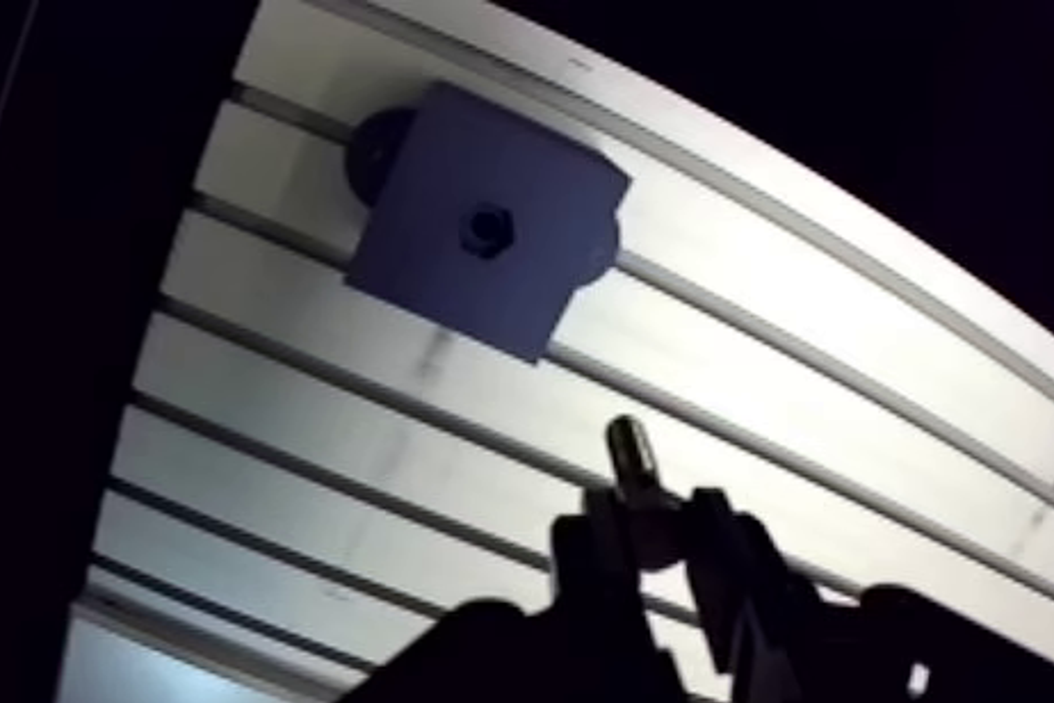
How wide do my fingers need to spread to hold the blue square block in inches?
3.0 inches.
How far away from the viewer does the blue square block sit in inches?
11.7 inches.
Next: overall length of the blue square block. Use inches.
4.5 inches.
